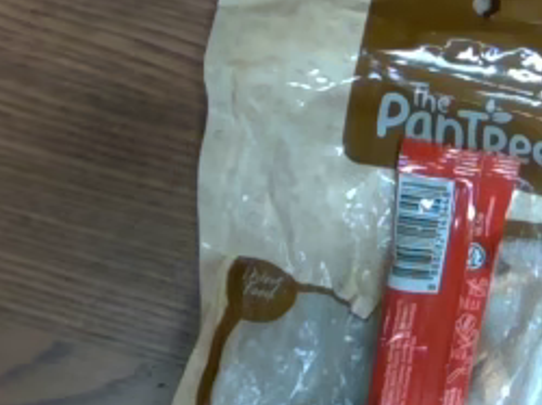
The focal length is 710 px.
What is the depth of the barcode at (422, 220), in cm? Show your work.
True size ~ 3.2 cm
Endpoints: (416, 290), (427, 178)
Size in the image = sqrt((427 - 416)**2 + (290 - 178)**2) = 113 px
Depth = focal length * true size / size in the image = 710 * 3.2 / 113 = 20.1 cm
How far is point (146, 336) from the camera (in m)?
0.239
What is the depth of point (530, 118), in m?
0.205
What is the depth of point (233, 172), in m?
0.212
